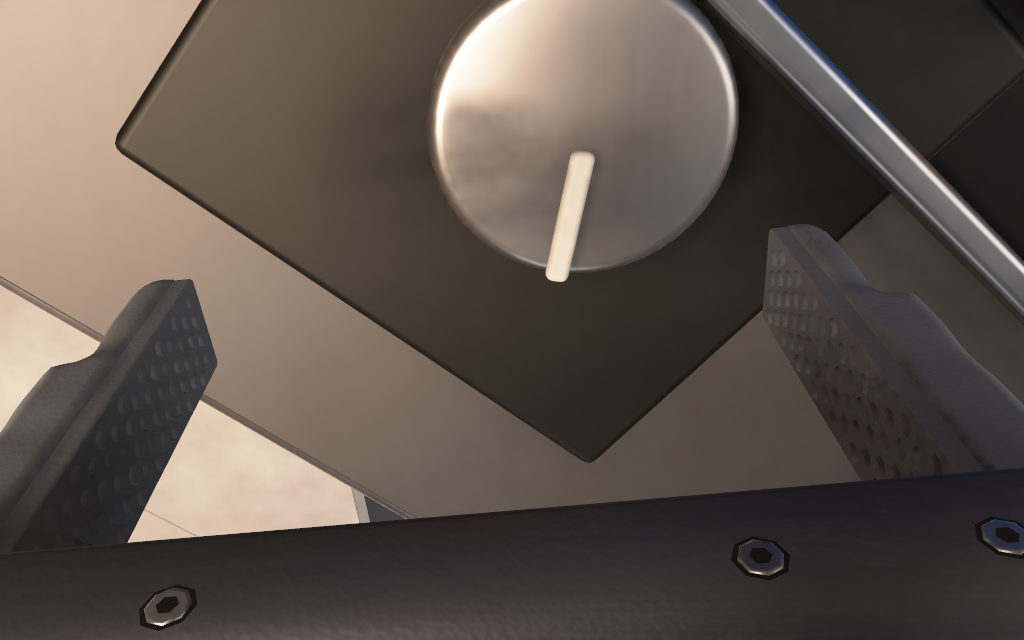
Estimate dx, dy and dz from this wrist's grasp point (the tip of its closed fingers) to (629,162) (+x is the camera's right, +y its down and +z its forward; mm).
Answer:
(34, -34, 39)

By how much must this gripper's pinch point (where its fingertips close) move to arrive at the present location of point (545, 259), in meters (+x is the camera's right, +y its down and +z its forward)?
(0.014, -0.011, 0.051)

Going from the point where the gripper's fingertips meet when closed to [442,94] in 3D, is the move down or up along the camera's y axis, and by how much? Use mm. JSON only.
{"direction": "up", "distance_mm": 48}

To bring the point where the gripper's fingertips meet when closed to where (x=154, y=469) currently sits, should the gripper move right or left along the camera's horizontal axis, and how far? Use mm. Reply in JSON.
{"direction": "left", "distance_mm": 53}

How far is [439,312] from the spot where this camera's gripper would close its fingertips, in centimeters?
9.1

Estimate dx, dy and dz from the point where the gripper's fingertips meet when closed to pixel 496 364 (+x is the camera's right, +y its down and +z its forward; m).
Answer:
(0.000, 0.019, 0.099)

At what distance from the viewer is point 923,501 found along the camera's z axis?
0.243 ft

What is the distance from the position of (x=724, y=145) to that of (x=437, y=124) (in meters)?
0.070

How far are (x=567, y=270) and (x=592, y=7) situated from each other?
0.063 m

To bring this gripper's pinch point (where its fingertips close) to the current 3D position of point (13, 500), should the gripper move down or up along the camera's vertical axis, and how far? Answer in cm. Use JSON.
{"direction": "down", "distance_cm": 2.7}

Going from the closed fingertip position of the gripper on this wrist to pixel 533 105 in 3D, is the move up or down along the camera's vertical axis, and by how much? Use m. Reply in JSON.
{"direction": "up", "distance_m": 0.046}

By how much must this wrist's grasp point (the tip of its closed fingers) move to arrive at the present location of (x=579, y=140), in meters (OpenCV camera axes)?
(0.022, -0.039, 0.035)

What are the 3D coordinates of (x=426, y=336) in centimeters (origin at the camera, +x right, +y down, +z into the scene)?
(-2.7, 0.5, 25.7)

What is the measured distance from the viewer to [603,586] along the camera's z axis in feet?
0.225

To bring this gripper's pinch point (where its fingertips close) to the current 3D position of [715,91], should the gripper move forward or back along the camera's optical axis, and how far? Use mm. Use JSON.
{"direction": "forward", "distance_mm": 31}

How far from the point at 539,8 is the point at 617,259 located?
66 mm

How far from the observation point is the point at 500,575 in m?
0.071

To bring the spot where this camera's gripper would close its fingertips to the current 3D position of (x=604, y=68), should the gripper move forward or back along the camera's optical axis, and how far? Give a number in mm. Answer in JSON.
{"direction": "forward", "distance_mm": 27}

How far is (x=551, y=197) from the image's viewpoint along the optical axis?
20.6 cm

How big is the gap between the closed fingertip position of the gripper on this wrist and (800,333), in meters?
0.059
